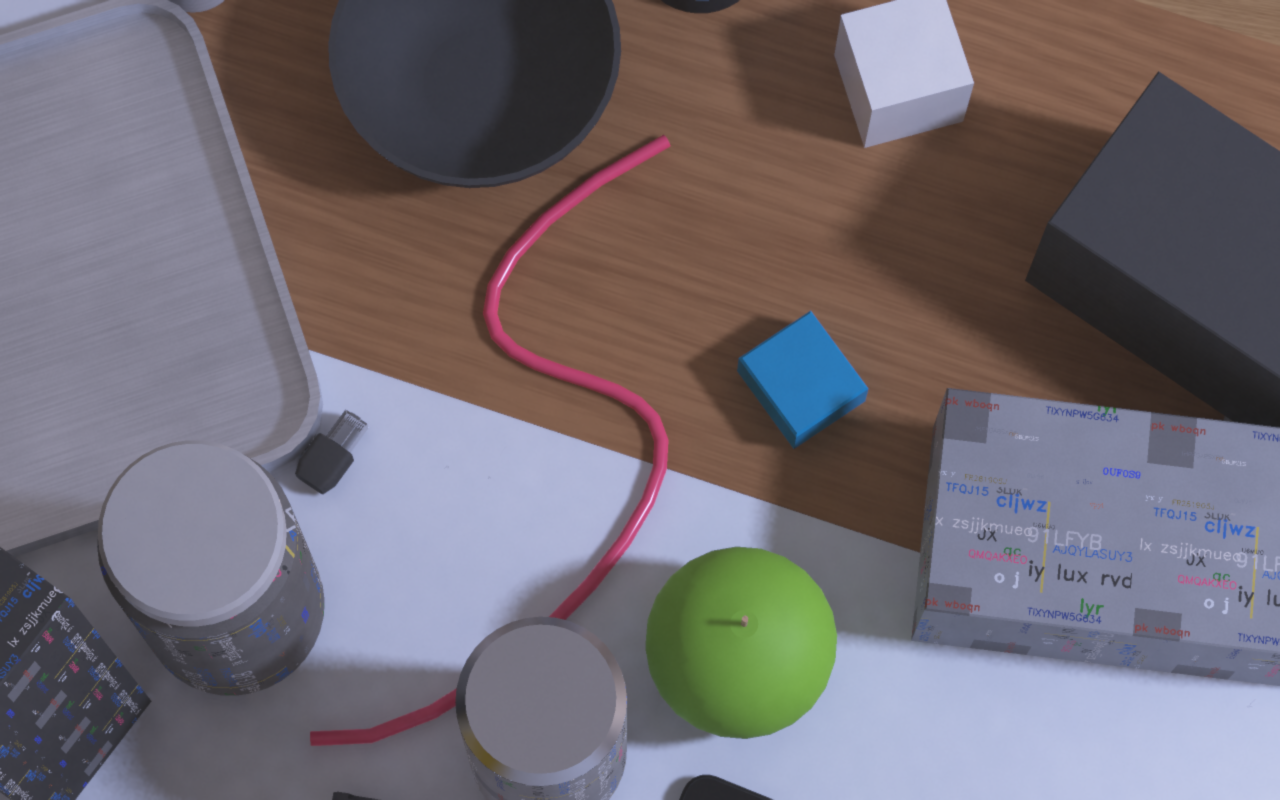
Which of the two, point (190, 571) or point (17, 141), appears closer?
point (190, 571)

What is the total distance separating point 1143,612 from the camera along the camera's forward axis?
1.278 metres

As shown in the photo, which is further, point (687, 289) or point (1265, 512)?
point (687, 289)

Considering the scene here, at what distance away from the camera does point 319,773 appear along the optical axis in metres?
1.322

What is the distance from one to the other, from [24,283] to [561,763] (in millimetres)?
353

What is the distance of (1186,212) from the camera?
1.308 metres

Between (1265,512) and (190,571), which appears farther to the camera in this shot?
(1265,512)

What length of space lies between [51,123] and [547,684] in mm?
375

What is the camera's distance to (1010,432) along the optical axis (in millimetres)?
1298

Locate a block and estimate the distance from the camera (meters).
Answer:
[802, 379], 1.347 meters

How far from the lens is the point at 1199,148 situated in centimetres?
131.6

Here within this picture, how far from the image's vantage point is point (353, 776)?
132.1 cm

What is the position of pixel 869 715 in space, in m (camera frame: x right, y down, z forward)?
(0.097, 0.133, 1.330)

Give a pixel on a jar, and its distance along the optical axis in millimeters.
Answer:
(211, 567), 1197 millimeters

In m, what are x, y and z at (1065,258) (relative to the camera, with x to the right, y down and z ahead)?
(0.180, -0.060, 1.328)

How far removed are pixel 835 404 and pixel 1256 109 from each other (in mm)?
241

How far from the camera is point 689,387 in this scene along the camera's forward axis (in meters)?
1.368

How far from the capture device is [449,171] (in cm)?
137.7

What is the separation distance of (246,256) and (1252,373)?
436mm
